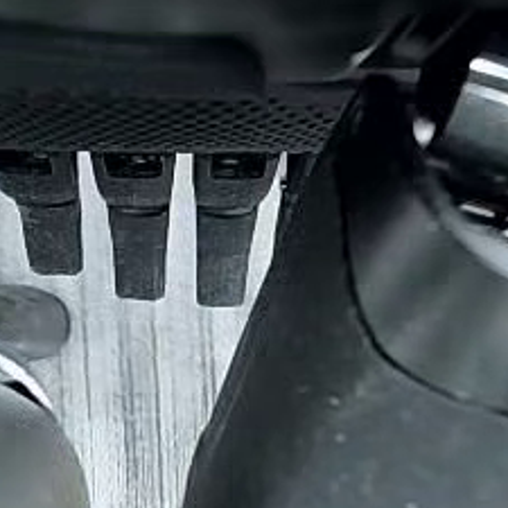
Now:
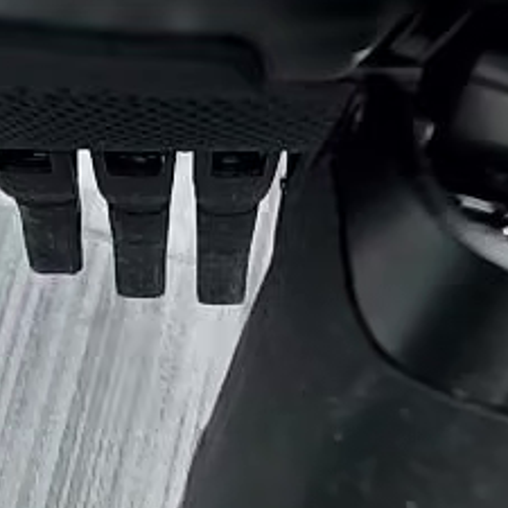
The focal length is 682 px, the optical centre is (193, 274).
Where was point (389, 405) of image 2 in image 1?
on the gripper
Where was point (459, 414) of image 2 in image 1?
on the gripper
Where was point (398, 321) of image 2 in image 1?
on the gripper
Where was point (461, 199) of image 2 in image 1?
on the gripper
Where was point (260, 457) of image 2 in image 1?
on the gripper
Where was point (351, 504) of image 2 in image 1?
on the gripper
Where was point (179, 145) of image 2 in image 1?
on the gripper
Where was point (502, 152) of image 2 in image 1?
on the gripper
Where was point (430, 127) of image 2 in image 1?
on the gripper
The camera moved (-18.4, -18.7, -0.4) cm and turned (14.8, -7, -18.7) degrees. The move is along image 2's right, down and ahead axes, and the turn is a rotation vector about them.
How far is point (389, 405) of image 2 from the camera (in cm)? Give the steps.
Same point in image 1: it moves with the camera, so can't triangulate
Estimated depth ≈ 5.8 cm
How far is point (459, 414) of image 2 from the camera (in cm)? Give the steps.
Same point in image 1: it moves with the camera, so can't triangulate
Estimated depth ≈ 5.6 cm
